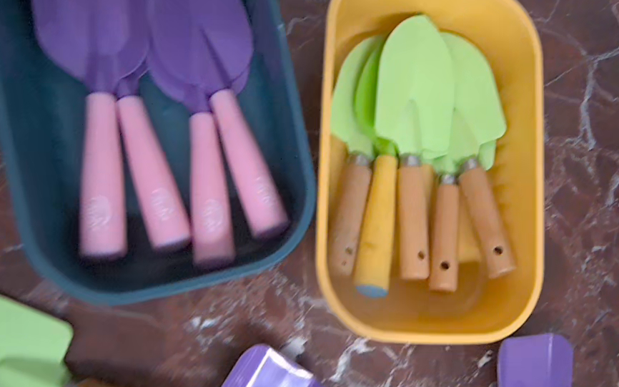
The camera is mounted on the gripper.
Prompt: Which is closer to the camera if you compare the spot at 353,128 and the spot at 159,237? Answer in a sentence.
Response: The spot at 159,237 sits closer.

Prompt: Work out how far the spot at 76,186 is from the camera's viewpoint. Give it in cm. Answer in a sentence.
Response: The depth is 34.5 centimetres.

Prompt: Estimate the distance from the camera to the spot at 72,94. Give it in cm. Answer in a sentence.
Response: The camera is 35.7 centimetres from the spot at 72,94.

Prompt: What's the distance between the spot at 159,237 and the spot at 72,94? Give it in cm. Tell me briefly.
Response: Close to 11.6 centimetres.

